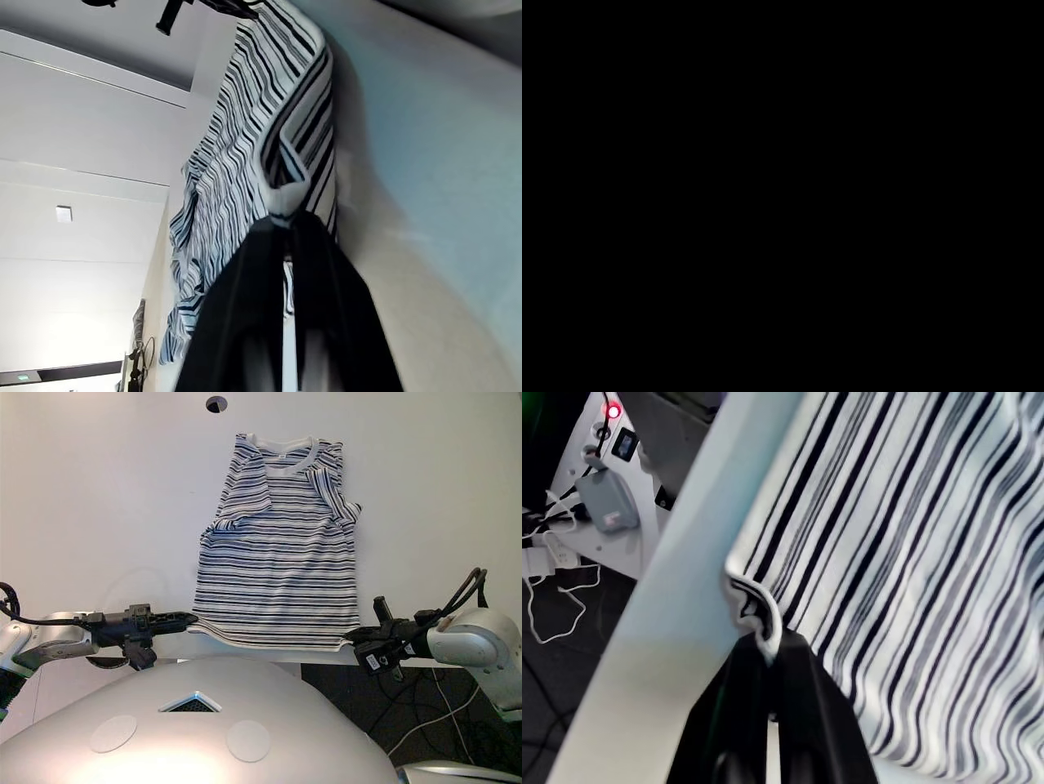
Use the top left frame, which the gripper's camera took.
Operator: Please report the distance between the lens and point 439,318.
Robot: 9.1 cm
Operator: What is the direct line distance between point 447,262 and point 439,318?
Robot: 2.1 cm
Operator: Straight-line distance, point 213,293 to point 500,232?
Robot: 9.1 cm
